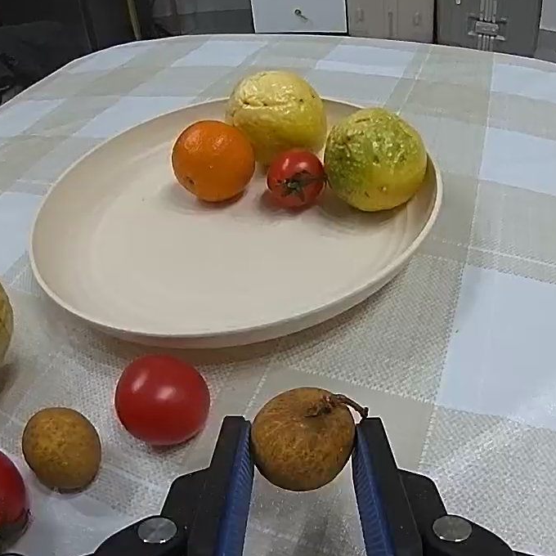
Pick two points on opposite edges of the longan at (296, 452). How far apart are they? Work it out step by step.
Real size ≈ 2.5 cm
Edge pixels: (283, 488), (320, 388)
Apparent size = sqrt((320 - 283)^2 + (488 - 388)^2) = 107 px
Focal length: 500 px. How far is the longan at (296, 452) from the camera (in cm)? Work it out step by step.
Depth = focal length * real size / apparent size = 500 * 2.5 / 107 = 11.7 cm
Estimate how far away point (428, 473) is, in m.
0.149
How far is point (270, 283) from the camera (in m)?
0.209
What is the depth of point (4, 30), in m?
0.718
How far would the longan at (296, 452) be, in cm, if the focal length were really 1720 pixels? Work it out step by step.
Depth = focal length * real size / apparent size = 1720 * 2.5 / 107 = 40.2 cm
